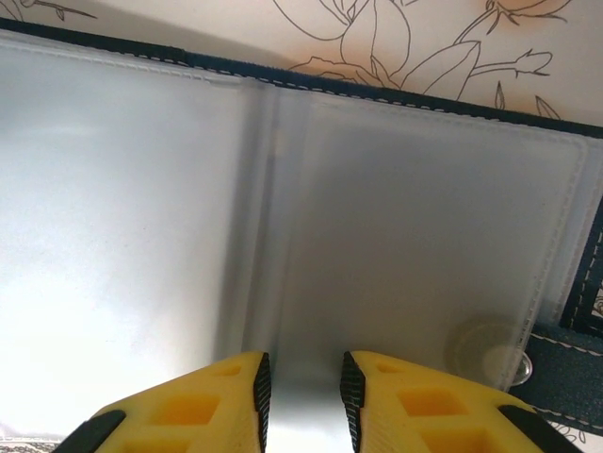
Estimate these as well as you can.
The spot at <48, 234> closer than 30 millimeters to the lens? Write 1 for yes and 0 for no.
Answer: 0
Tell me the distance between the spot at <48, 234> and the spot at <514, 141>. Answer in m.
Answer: 0.102 meters
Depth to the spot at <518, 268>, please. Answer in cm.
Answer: 7.6 centimeters
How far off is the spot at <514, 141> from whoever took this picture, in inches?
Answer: 3.0 inches
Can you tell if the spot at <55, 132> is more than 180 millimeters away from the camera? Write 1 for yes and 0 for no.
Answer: 0
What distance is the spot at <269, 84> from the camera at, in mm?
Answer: 79 millimeters
